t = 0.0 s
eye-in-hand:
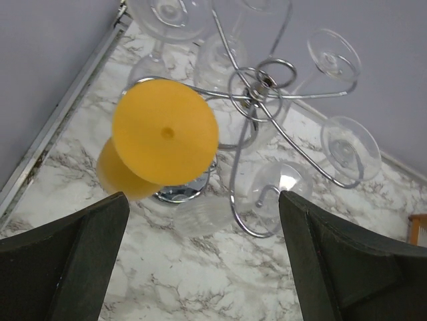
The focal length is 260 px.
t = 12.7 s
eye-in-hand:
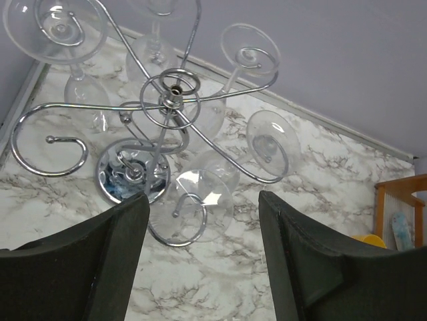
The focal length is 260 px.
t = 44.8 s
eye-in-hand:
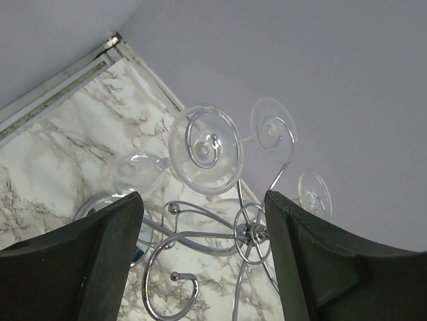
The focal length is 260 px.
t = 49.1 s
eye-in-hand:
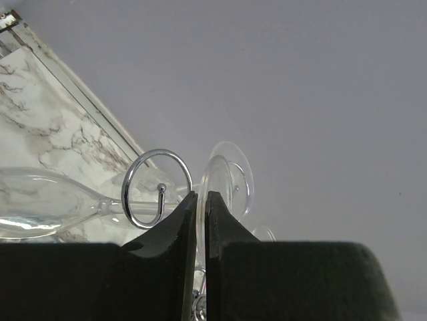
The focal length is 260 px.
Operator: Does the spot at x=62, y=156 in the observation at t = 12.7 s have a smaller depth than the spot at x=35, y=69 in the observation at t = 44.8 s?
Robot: No.
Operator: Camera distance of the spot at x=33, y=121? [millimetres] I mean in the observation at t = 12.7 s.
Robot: 479
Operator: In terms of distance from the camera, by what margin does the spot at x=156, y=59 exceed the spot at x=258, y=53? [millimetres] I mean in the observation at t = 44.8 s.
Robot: 109
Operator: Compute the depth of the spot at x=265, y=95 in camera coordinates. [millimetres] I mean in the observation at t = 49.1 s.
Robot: 422
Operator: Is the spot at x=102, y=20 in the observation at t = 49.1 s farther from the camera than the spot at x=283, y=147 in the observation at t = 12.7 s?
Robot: Yes.
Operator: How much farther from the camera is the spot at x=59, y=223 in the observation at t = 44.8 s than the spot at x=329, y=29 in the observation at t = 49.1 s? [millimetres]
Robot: 86
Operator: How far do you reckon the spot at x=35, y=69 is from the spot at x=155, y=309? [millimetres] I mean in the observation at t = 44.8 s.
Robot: 456
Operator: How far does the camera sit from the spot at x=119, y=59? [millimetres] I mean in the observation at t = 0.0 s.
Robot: 539
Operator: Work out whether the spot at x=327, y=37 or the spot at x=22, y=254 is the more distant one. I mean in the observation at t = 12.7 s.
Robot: spot at x=327, y=37
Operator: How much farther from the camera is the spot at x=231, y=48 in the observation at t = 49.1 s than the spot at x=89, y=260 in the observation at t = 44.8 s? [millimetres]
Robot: 296
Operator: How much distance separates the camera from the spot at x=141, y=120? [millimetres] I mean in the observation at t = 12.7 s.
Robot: 558
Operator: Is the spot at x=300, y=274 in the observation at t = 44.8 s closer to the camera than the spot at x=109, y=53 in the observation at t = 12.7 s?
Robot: Yes.
